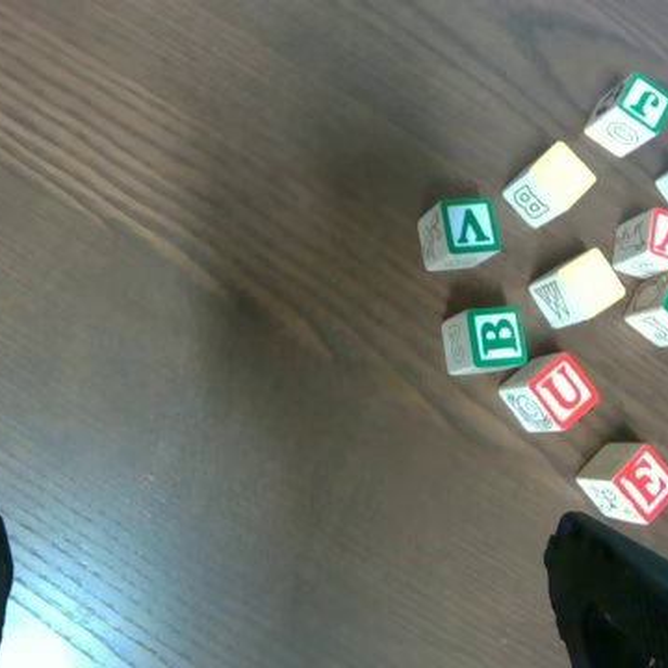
If y increases upward from the bottom of the image, is the y of the separate green-bordered cube at (485,346) minus the y of the wooden letter block at (629,481) negative or positive?
Answer:
Positive
If the photo were mistakenly rotated 180 degrees and then flipped top-to-bottom, which side of centre would the wooden letter block at (629,481) be on, left or right?
Answer:
Left
Sweeping across the image from its right edge, which of the separate green-bordered cube at (485,346) or the wooden letter block at (629,481) would the gripper draw level with first?
Answer:
The wooden letter block
